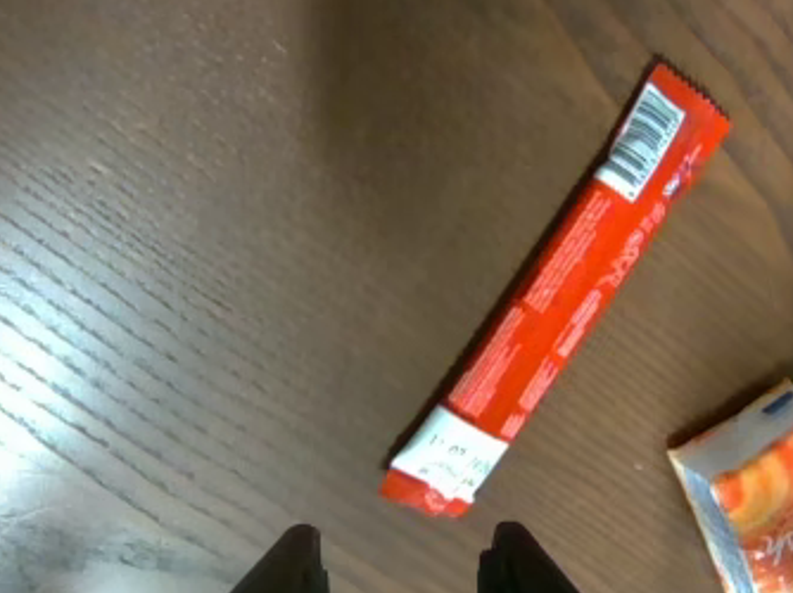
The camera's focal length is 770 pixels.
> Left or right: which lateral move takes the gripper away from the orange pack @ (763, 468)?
left
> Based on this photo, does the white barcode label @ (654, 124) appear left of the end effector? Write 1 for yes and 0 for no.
0
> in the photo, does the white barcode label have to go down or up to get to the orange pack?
down
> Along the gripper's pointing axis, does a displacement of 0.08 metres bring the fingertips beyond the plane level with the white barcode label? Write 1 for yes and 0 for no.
0
